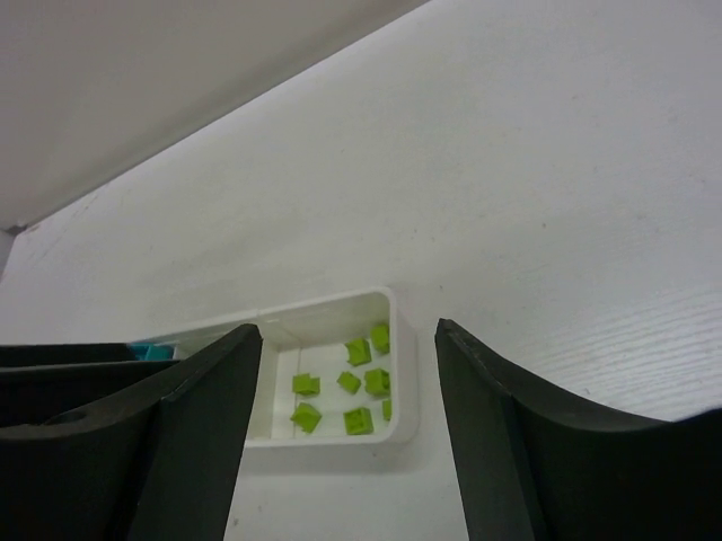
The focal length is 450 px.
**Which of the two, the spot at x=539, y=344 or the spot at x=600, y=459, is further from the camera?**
The spot at x=539, y=344.

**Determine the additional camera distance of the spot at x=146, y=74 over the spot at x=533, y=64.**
17 centimeters.

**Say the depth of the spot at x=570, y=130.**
34 centimeters.

